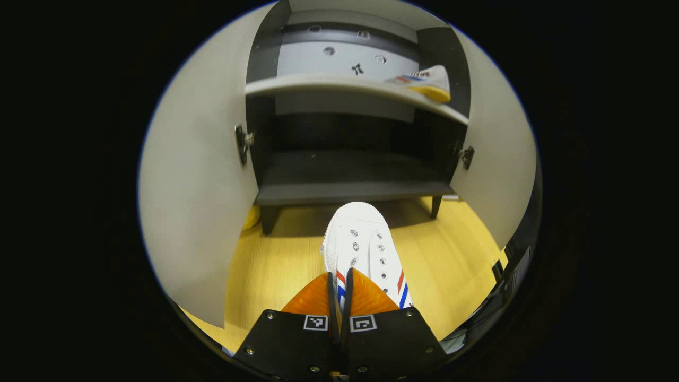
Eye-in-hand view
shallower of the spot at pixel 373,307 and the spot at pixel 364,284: spot at pixel 373,307
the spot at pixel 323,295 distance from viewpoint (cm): 9.0
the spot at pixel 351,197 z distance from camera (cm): 23.8
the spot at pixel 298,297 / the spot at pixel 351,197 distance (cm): 17.3
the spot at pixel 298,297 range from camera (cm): 8.5
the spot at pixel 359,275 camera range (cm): 11.3
